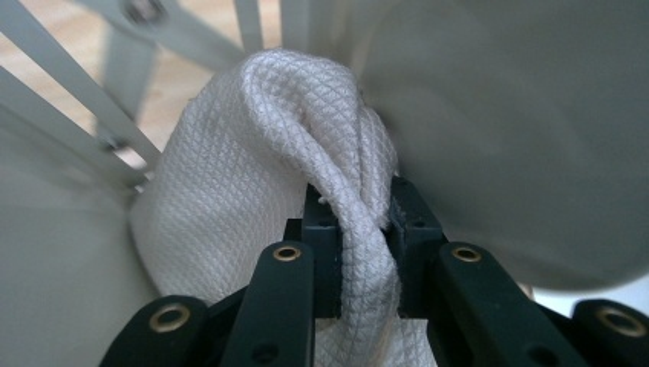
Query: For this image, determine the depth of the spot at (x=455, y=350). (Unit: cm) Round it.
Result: Close to 7 centimetres.
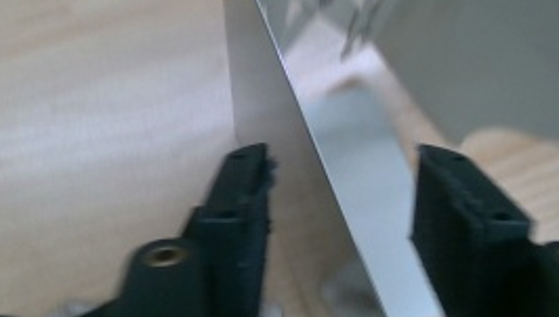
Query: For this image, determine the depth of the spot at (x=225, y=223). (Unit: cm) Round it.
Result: Close to 8 centimetres.
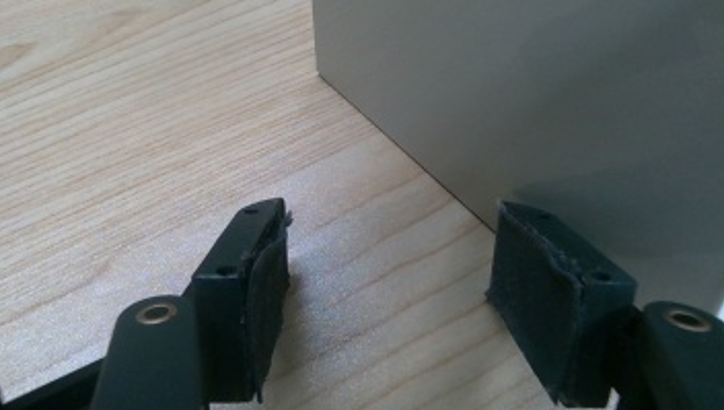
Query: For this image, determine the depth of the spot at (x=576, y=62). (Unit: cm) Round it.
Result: Close to 7 centimetres.
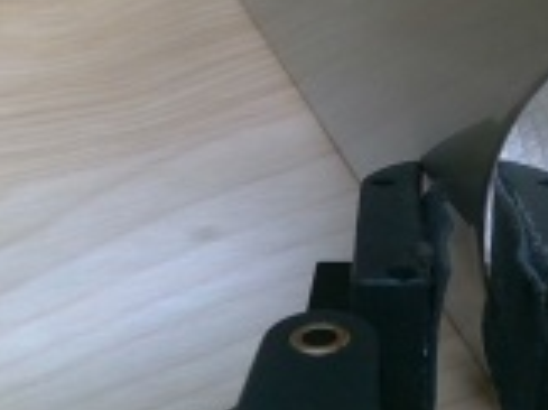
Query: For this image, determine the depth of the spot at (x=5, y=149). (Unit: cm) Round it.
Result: Close to 16 centimetres.
